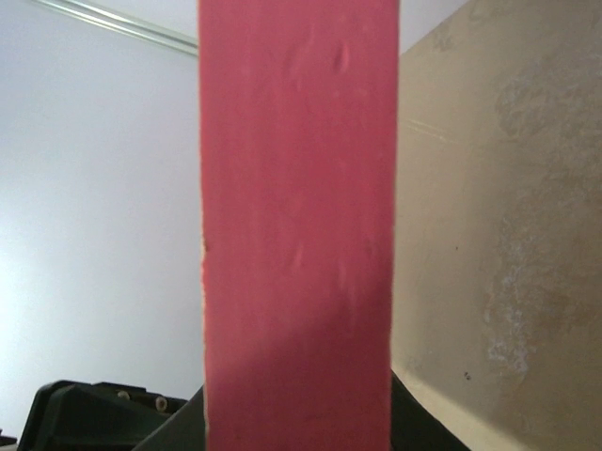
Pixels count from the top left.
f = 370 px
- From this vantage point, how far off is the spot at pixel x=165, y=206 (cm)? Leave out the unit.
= 76.6
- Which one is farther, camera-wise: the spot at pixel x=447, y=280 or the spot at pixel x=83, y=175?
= spot at pixel x=83, y=175
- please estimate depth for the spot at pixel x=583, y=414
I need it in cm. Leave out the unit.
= 25.1
